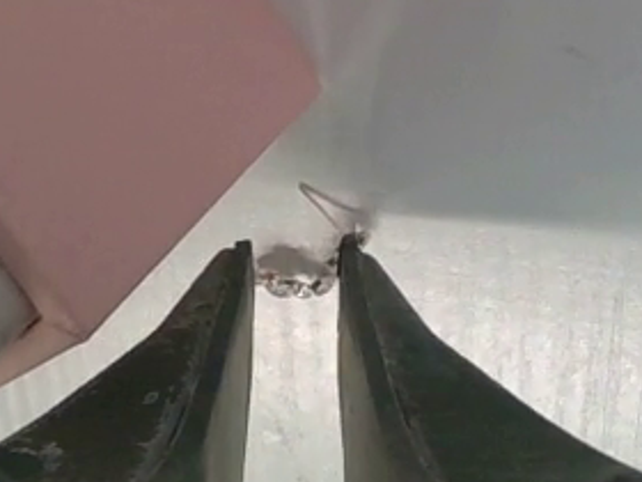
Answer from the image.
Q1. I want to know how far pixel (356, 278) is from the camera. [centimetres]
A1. 13.1 centimetres

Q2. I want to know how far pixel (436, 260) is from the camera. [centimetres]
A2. 16.2 centimetres

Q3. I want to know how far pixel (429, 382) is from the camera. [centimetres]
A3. 9.5 centimetres

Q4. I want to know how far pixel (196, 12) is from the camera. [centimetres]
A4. 13.0 centimetres

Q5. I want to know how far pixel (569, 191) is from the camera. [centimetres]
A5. 15.1 centimetres

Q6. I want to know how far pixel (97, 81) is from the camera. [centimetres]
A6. 10.5 centimetres

